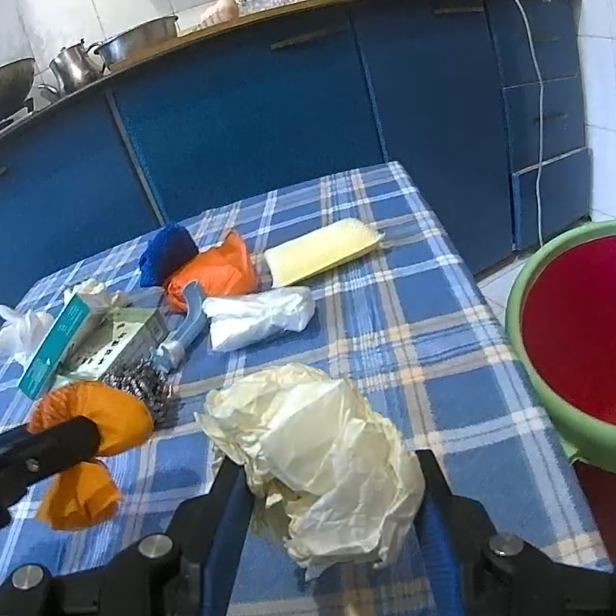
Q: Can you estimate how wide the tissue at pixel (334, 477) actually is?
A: 3.9 cm
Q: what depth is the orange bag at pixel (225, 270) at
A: 33.5 cm
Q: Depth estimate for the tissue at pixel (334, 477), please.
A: 9.8 cm
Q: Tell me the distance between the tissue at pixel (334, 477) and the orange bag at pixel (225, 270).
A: 26.6 cm
